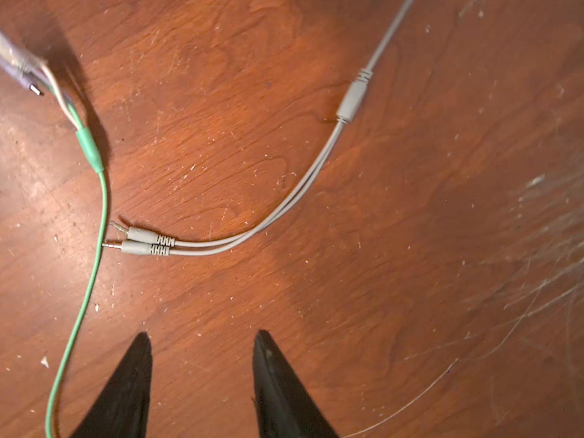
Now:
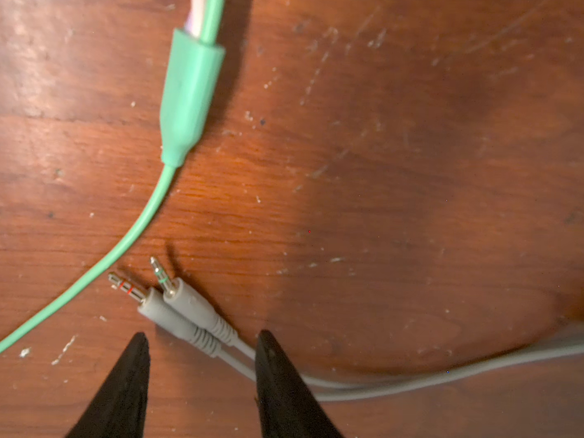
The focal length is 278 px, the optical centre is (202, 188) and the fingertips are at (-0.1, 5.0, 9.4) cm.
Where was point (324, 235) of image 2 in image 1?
[178, 161]
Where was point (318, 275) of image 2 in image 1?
[192, 179]
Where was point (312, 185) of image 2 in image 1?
[157, 146]
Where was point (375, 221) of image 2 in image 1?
[193, 141]
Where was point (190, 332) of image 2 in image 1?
[149, 248]
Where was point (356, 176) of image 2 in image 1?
[169, 132]
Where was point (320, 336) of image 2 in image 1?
[220, 207]
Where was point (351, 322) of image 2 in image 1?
[228, 191]
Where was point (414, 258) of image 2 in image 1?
[224, 144]
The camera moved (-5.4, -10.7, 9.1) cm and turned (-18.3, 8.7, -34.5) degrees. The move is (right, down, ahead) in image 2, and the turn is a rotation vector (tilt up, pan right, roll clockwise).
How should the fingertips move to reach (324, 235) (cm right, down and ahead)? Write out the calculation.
Same point in image 1: (178, 161)
Lens distortion: small
Without the rotation = (178, 161) rotated by (18.3, -8.7, 34.5) degrees = (183, 45)
Disparity in y = 45 − 235 = -190 px
Pixels from centre = 45 − 188 = -143 px
Depth = (focal length × move down − pixels from centre × move ahead) ÷ disparity = (278 × (-10.7) − (-143) × 9.1) ÷ (-190) = (-2974.6 − (-1301.3)) ÷ (-190) = -1673.3 ÷ (-190) = 8.8 cm
Right of the camera = (x − centre x) × depth ÷ focal length = (324 − 202) × 8.8 ÷ 278 = 3.9 cm
Down from the camera = (y − centre y) × depth ÷ focal length = (235 − 188) × 8.8 ÷ 278 = 1.5 cm
Offset = (right, down, depth) − fingertips = (3.9, 1.5, 8.8) − (-0.1, 5.0, 9.4) = (4.0, -3.5, -0.6) cm
Between the fingers? no
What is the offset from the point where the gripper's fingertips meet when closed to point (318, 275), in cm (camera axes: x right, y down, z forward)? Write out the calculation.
Same point in image 1: (192, 179)
Lens distortion: small
Without the rotation = (192, 179) rotated by (18.3, -8.7, 34.5) degrees = (185, 73)
Disparity in y = 73 − 275 = -202 px
Pixels from centre = 73 − 188 = -115 px
Depth = (focal length × move down − pixels from centre × move ahead) ÷ disparity = (278 × (-10.7) − (-115) × 9.1) ÷ (-202) = (-2974.6 − (-1046.5)) ÷ (-202) = -1928.1 ÷ (-202) = 9.5 cm
Right of the camera ≈ 4.0 cm
Down from the camera ≈ 2.8 cm
Offset = (right, down, depth) − fingertips = (4.0, 2.8, 9.5) − (-0.1, 5.0, 9.4) = (4.1, -2.2, 0.1) cm
Between the fingers? no
